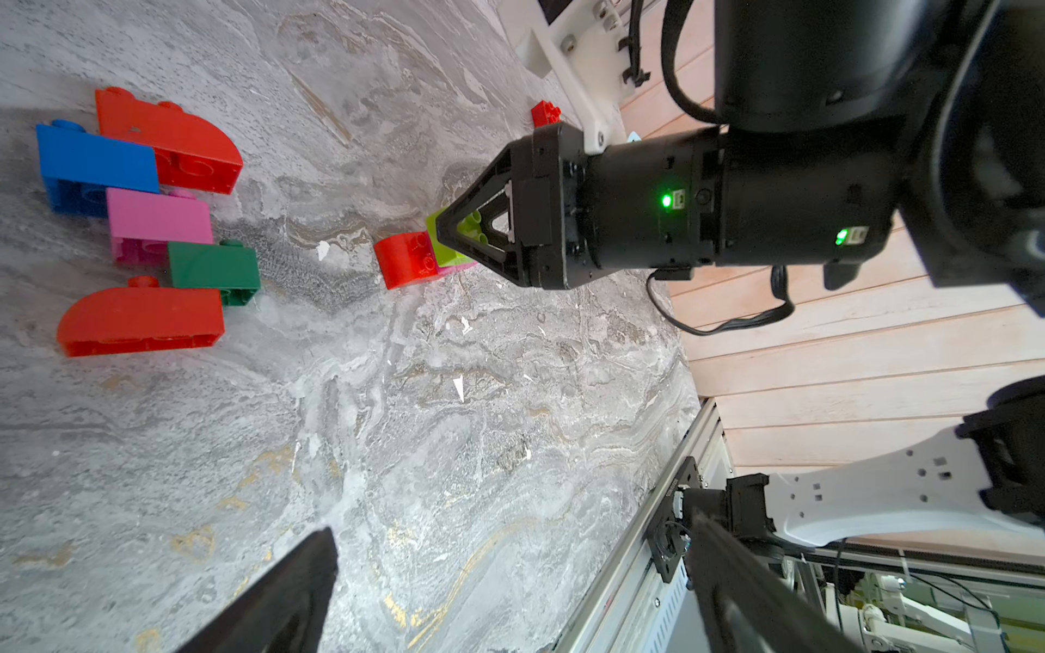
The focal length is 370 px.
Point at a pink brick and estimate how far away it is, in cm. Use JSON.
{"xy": [150, 219], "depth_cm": 15.3}
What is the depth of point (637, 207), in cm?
15.7
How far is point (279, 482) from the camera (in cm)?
19.0
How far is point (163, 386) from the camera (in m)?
0.166
